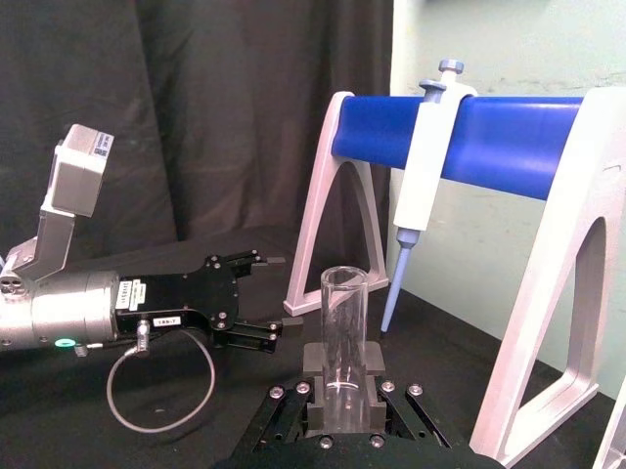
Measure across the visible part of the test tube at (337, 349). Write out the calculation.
True size ≈ 1.6 cm
Endpoints: (322, 349), (365, 349)
Apparent size = 365 - 322 = 43 px
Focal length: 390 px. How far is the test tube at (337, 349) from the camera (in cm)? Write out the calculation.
Distance from the camera = focal length * true size / apparent size = 390 * 1.6 / 43 = 14.5 cm
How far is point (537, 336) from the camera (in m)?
0.257
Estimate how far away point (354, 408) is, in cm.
14.4
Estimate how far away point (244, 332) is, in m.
0.317
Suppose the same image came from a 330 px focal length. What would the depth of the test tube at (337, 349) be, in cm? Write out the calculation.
Distance from the camera = focal length * true size / apparent size = 330 * 1.6 / 43 = 12.3 cm
